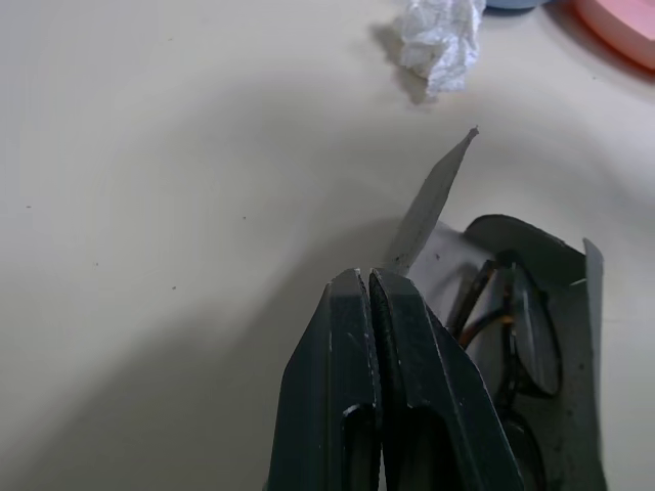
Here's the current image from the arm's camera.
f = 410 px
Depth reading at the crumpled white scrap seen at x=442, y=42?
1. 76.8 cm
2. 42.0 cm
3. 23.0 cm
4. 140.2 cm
3. 23.0 cm
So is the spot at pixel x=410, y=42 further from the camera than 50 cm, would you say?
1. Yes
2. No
2. No
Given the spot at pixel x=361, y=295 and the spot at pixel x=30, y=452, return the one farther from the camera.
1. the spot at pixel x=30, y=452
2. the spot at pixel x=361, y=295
1. the spot at pixel x=30, y=452
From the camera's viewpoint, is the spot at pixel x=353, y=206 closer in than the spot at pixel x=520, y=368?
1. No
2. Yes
1. No
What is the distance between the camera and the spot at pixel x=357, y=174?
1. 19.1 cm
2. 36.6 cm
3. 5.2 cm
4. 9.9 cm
1. 19.1 cm
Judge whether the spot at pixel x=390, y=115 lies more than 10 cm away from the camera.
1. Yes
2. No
1. Yes
